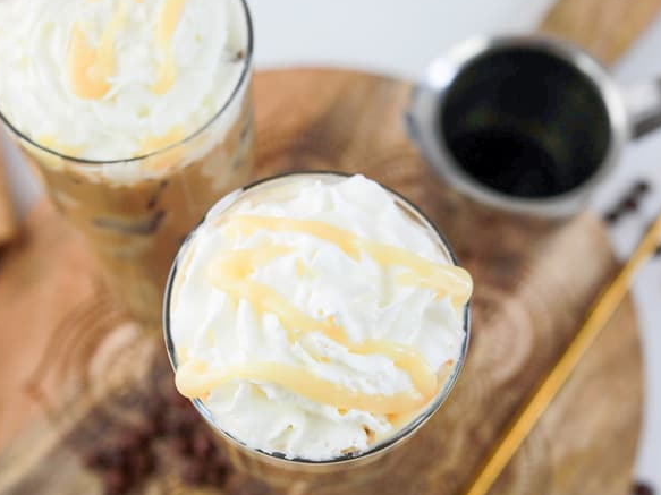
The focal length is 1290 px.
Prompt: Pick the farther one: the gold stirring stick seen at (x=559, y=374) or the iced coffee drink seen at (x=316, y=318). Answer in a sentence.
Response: The gold stirring stick is farther.

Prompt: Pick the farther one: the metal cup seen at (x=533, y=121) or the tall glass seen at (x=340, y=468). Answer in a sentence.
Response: The metal cup is farther.

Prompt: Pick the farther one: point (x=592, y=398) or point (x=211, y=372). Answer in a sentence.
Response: Point (x=592, y=398) is farther.

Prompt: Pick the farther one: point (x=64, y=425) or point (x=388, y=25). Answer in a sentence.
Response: Point (x=388, y=25) is farther.

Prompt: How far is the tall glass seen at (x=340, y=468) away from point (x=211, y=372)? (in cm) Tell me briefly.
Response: Looks like 6.0 centimeters.

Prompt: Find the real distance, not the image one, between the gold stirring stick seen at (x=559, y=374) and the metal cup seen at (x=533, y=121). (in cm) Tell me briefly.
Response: ~10.1 centimeters

